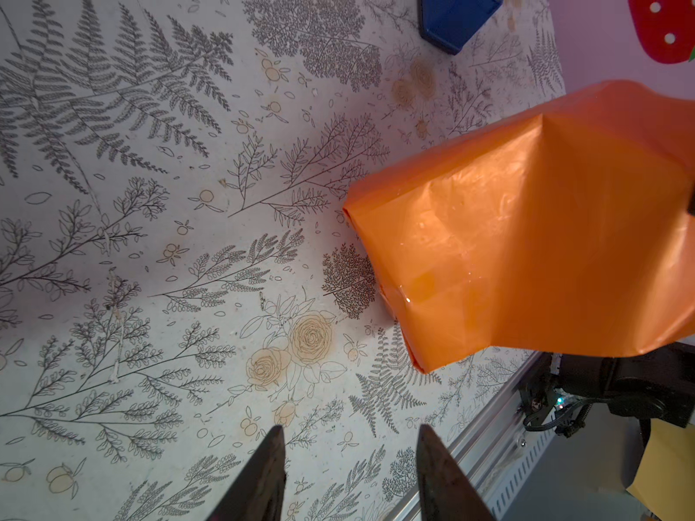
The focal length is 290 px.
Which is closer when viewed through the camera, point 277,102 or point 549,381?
point 277,102

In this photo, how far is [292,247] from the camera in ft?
0.777

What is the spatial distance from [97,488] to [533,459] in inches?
19.30

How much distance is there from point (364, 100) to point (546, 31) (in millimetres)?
445

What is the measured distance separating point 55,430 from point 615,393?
538mm

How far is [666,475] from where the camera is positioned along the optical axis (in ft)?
1.885

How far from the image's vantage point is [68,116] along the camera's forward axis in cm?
17.3

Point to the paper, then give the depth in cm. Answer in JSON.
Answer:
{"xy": [534, 248], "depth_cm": 16.7}

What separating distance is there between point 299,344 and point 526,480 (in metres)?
0.391

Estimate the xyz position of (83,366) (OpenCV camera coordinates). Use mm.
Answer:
(-151, 57, 166)

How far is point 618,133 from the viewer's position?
144mm

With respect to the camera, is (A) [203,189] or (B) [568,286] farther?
(A) [203,189]

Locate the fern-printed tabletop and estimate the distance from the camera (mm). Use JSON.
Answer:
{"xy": [128, 270], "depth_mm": 181}

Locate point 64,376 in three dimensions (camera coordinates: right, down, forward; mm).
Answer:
(-157, 60, 162)

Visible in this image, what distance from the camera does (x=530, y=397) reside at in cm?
39.1

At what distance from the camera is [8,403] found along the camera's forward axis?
15.0 centimetres

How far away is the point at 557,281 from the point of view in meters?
0.166

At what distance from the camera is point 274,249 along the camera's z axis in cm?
23.0

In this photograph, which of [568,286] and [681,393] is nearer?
[568,286]
